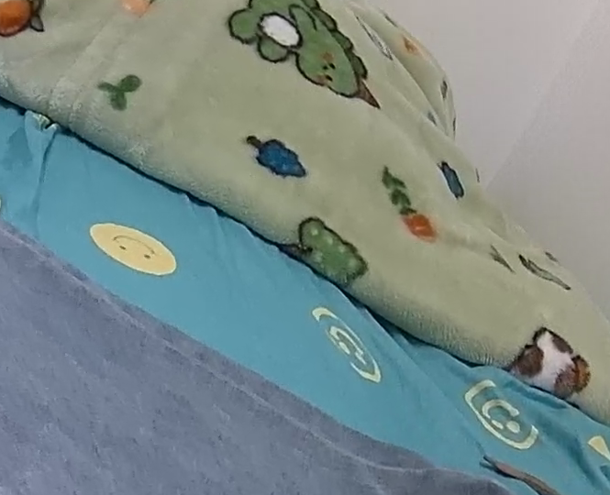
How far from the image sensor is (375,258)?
2.145 ft

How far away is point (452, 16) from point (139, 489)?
4.027 feet

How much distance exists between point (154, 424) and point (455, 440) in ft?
0.947

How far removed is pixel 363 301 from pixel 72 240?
29.2 cm

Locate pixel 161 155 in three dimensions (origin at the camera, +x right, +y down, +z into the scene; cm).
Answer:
(-12.9, -8.7, 61.8)

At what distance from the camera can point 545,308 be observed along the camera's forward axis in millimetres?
725

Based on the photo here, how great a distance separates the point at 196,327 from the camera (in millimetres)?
447

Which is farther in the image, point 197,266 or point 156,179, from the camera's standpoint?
point 156,179

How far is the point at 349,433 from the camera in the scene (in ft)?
1.374

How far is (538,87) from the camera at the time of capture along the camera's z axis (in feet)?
4.598

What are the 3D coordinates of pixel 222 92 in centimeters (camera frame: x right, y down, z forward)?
(-7.7, -15.6, 66.6)

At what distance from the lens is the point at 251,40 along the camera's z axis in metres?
0.714

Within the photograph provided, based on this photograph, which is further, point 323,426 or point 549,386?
point 549,386

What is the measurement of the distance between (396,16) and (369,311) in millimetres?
828

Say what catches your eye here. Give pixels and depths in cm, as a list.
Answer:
- green fleece blanket (253, 110): 67.3 cm
- teal bedsheet (235, 284): 53.0 cm

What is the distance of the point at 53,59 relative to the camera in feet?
2.012

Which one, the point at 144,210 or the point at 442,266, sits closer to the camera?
the point at 144,210

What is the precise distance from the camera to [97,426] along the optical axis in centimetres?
31.0
